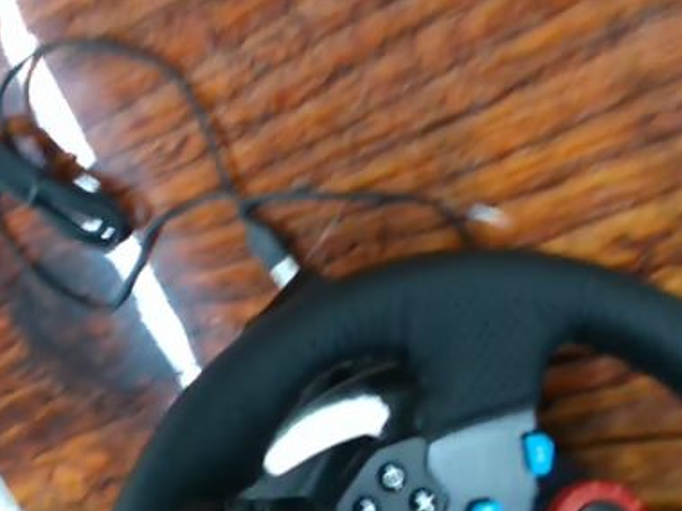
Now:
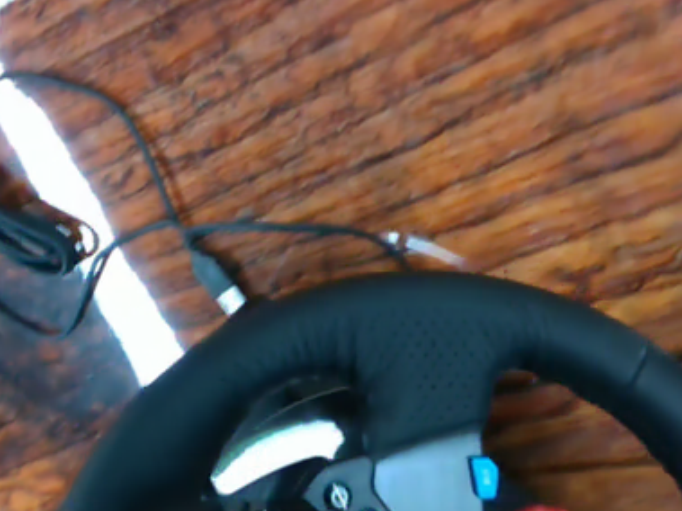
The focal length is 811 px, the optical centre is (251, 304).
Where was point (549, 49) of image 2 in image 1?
[626, 4]
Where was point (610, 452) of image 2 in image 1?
[666, 423]
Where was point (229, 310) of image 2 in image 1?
[281, 282]
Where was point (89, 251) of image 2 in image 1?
[140, 223]
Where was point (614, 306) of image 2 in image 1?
[678, 275]
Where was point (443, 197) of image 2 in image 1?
[508, 162]
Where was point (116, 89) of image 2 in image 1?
[173, 54]
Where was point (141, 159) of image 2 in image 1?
[196, 127]
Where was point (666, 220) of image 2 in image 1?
out of view
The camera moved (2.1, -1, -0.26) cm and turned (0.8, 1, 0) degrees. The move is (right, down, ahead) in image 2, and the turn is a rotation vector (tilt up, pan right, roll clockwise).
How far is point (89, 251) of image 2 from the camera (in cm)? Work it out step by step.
Match in image 1: (140, 223)
Lens distortion: small
Without the rotation = (140, 223) rotated by (-0.8, -1, 0) degrees = (126, 234)
Disparity in x = 126 − 89 = 37 px
Pixels from centre = 126 − 251 = -125 px
Depth = (focal length × move right − pixels from centre × move ahead) ÷ disparity = (811 × 2.1 − (-125) × (-0.26)) ÷ 37 = (1703.1 − 32.5) ÷ 37 = 1670.6 ÷ 37 = 45.2 cm
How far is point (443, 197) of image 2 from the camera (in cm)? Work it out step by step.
Match in image 1: (508, 162)
Lens distortion: small
Without the rotation = (508, 162) rotated by (-0.8, -1, 0) degrees = (492, 174)
Disparity in x = 492 − 443 = 49 px
Pixels from centre = 492 − 251 = 241 px
Depth = (focal length × move right − pixels from centre × move ahead) ÷ disparity = (811 × 2.1 − 241 × (-0.26)) ÷ 49 = (1703.1 − (-62.66)) ÷ 49 = 1765.76 ÷ 49 = 36.0 cm
